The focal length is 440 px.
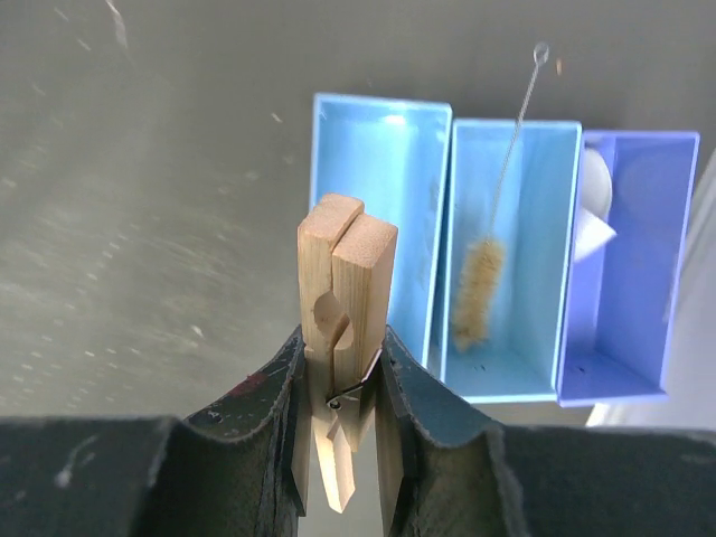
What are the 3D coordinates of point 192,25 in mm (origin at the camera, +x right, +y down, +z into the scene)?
(-108, -162, 284)

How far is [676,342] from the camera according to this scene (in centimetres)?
39.3

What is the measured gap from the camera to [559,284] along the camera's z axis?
266 millimetres

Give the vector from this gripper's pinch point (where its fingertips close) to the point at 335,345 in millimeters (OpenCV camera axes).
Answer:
(-2, -2, -38)

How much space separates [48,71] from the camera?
0.925 feet

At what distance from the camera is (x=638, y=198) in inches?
11.75

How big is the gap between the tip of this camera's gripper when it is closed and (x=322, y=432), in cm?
3.5

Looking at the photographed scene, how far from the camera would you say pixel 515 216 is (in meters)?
0.32

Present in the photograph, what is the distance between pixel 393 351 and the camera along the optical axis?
11.2 centimetres

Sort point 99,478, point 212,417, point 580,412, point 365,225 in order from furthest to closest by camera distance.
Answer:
point 580,412 > point 365,225 > point 212,417 > point 99,478

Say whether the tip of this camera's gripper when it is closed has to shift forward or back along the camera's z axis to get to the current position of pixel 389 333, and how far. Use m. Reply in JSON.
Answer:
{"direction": "back", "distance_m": 0.021}

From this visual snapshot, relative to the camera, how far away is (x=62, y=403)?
32.7cm

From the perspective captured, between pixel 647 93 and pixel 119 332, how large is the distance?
0.43m

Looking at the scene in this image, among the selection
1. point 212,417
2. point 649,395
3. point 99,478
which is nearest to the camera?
point 99,478

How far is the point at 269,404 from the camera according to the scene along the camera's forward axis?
0.263 feet

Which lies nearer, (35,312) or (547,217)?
(547,217)

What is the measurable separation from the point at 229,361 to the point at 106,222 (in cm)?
13.2

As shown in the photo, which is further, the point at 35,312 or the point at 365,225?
the point at 35,312

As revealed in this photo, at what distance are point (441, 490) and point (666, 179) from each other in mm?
306

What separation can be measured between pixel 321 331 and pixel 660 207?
0.898 feet

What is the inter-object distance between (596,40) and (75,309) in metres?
0.42

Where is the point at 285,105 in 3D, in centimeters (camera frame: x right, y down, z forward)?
(-4.9, -11.4, 29.9)

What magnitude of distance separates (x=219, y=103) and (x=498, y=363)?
266mm

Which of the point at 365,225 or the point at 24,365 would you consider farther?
the point at 24,365

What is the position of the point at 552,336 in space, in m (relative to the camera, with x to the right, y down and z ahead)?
(0.123, 0.041, 0.277)

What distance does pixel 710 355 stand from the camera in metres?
0.36

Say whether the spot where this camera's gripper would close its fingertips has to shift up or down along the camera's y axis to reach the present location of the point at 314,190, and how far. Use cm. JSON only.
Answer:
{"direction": "up", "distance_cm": 6.5}
